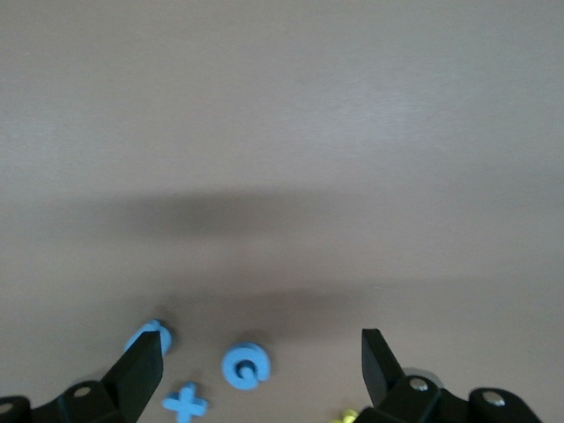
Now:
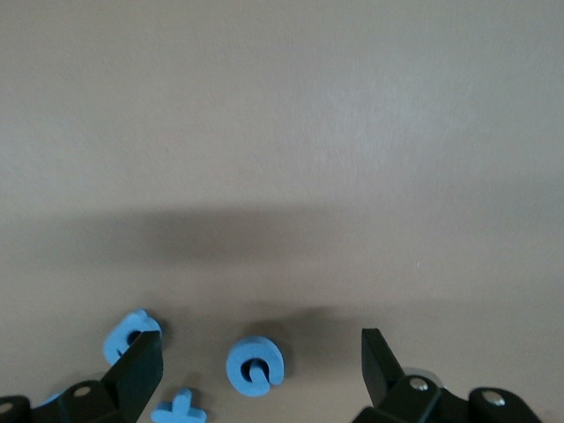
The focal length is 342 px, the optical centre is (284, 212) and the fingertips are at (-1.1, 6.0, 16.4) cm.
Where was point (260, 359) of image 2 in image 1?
[250, 361]
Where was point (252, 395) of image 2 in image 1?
[244, 388]
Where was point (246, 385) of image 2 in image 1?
[238, 381]
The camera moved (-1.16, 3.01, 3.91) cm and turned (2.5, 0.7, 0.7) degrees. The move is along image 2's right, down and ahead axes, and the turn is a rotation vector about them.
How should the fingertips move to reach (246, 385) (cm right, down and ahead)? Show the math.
In image 1: (238, 381)
Lens distortion: small
With the camera's turn undone = (238, 381) rotated by (-2.5, -0.7, -0.7) degrees = (235, 401)
Parallax in y = 401 − 385 = 16 px
Pixels from centre = 401 − 212 = 189 px
Depth = (focal length × move down − pixels from centre × move ahead) ÷ parallax = (342 × 3.01 − 189 × 3.91) ÷ 16 = (1029.42 − 738.99) ÷ 16 = 290.43 ÷ 16 = 18.2 cm
Right of the camera = (x − centre x) × depth ÷ focal length = (246 − 284) × 18.2 ÷ 342 = -2.0 cm
Down from the camera = (y − centre y) × depth ÷ focal length = (385 − 212) × 18.2 ÷ 342 = 9.2 cm
From the fingertips = (right, down, depth) − fingertips = (-2.0, 9.2, 18.2) − (-1.1, 6.0, 16.4) = (-0.9, 3.2, 1.8) cm
If I closed now, would that point be between the fingertips? no
